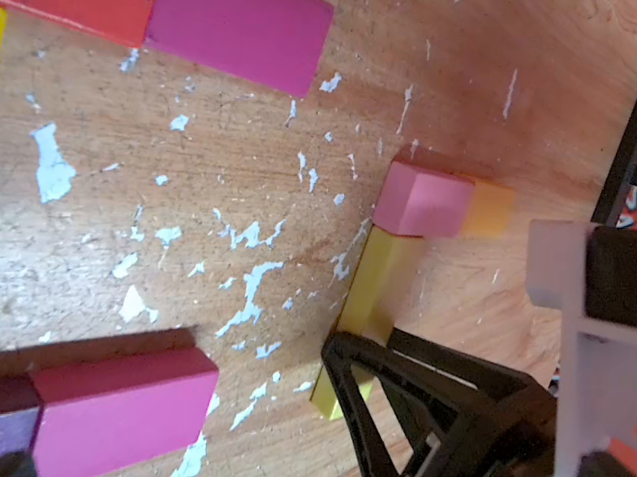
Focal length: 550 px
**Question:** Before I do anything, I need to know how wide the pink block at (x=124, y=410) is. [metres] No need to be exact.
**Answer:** 0.03 m

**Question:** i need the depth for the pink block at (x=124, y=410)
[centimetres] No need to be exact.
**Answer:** 16 cm

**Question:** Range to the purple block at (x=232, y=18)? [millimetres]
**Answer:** 143 mm

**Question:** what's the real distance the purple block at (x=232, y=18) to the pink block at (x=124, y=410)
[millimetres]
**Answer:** 112 mm

